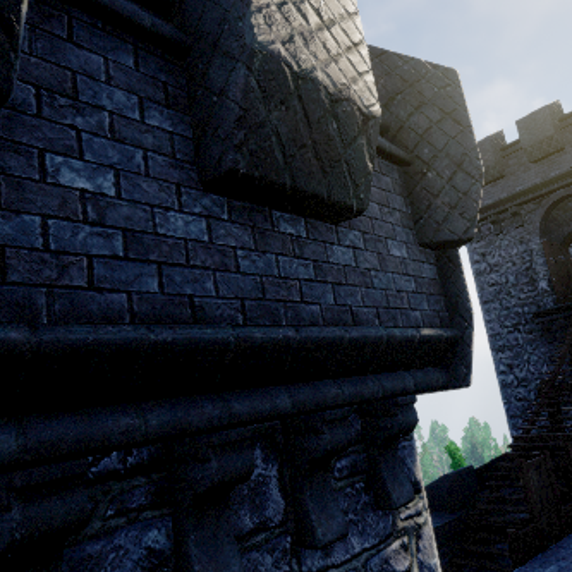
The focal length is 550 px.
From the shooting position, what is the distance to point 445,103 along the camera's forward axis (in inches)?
215

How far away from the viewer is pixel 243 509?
333 centimetres

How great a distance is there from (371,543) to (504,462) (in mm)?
12388

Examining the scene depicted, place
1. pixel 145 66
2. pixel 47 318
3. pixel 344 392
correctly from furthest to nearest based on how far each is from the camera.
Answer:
pixel 344 392, pixel 145 66, pixel 47 318

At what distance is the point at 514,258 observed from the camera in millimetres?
23453

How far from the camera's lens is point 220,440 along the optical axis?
2.82 metres

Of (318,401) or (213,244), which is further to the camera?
(318,401)

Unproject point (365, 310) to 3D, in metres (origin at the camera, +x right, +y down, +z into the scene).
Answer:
(0.57, 0.17, 4.06)

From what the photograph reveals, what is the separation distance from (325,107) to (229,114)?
2.45 feet

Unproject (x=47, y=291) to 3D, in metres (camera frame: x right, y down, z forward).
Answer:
(-0.95, 0.02, 2.17)

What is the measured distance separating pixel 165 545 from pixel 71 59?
2.46 m

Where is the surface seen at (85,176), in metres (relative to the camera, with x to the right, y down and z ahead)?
(-0.91, -0.50, 2.44)

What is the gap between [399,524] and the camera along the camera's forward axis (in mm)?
4608

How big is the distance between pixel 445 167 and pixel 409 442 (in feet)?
8.55

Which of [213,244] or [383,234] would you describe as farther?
[383,234]

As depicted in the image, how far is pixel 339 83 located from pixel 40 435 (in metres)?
2.64

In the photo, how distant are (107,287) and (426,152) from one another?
3851 mm

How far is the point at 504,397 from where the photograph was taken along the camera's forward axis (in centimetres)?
2393

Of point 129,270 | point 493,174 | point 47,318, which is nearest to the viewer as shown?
point 47,318

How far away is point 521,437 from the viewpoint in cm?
1556

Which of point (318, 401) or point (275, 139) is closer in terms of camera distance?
point (275, 139)

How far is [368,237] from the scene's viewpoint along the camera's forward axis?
438 centimetres

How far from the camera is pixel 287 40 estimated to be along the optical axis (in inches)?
122
